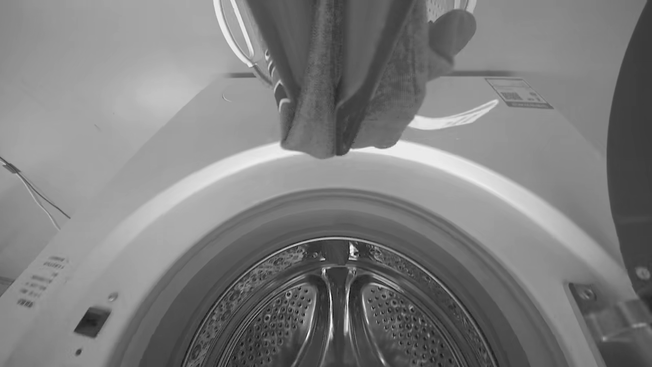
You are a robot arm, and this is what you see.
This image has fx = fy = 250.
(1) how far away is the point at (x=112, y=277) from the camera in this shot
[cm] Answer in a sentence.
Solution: From where the picture was taken, the point at (x=112, y=277) is about 19.2 centimeters away.
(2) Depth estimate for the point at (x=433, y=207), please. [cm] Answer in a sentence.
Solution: The point at (x=433, y=207) is at a depth of 24.4 centimeters.
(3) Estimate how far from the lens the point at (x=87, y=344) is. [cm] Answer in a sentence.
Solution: Seen from the camera, the point at (x=87, y=344) lies at a depth of 15.6 centimeters.
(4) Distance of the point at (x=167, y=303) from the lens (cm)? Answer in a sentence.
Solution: The distance between the lens and the point at (x=167, y=303) is 18.1 centimeters.
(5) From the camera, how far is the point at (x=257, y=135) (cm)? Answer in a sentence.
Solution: In camera coordinates, the point at (x=257, y=135) has a depth of 33.5 centimeters.
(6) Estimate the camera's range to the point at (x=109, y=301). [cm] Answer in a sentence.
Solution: Relative to the camera, the point at (x=109, y=301) sits at a depth of 17.9 centimeters.
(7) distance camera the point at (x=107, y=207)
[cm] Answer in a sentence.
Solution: The camera sees the point at (x=107, y=207) at a depth of 23.6 centimeters.
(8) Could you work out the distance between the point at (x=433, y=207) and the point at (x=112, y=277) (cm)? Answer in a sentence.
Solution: The actual distance between the point at (x=433, y=207) and the point at (x=112, y=277) is close to 28.8 centimeters.
